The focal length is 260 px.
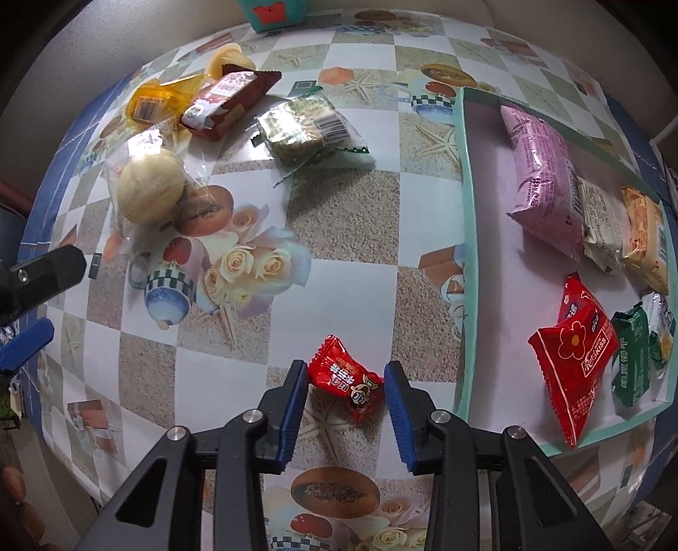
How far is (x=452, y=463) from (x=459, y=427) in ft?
0.051

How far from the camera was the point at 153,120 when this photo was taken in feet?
0.462

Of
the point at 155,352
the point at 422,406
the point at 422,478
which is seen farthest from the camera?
the point at 155,352

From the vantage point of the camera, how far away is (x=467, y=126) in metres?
0.142

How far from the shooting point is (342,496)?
0.122m

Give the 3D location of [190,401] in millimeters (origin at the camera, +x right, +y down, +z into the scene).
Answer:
(-97, 65, 136)

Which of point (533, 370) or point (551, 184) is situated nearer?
point (551, 184)

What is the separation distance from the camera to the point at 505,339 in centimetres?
12.6

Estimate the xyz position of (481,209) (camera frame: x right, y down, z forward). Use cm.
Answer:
(8.4, -5.4, 13.6)

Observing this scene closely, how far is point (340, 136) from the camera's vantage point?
132mm

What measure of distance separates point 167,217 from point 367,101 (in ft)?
0.571

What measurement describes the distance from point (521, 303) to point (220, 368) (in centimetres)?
18.2

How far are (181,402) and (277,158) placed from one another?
6.58 inches

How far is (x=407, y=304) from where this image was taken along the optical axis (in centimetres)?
13.5

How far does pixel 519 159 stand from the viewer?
0.115 meters

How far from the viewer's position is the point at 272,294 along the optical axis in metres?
0.141

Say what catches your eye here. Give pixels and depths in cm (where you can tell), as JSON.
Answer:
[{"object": "red bag", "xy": [576, 352]}, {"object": "teal tray", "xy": [469, 212], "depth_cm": 12.0}, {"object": "pink pack", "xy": [542, 169], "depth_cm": 10.1}, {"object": "small red candy", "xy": [343, 377], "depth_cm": 12.0}]

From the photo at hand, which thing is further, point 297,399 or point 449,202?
point 449,202
